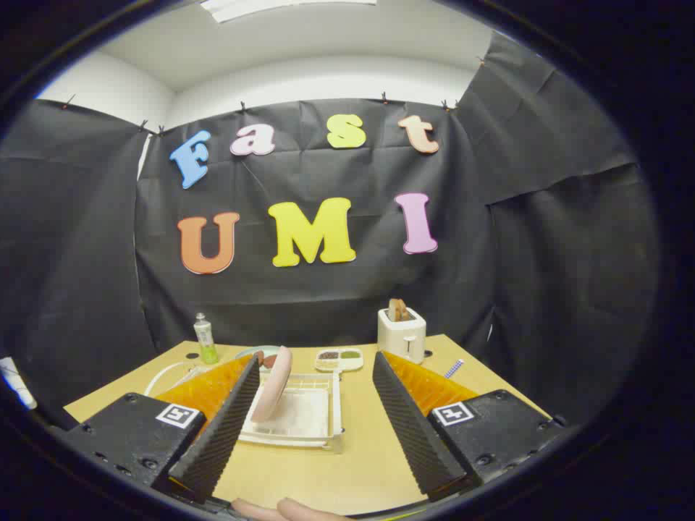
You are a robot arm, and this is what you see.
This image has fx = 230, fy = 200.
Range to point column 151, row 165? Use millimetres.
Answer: 847 millimetres
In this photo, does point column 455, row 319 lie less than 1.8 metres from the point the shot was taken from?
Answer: yes
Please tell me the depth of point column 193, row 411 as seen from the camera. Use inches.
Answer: 2.0 inches
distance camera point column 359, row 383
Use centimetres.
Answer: 58.1 centimetres
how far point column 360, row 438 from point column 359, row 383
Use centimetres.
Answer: 25.0 centimetres
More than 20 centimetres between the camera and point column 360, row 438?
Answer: yes
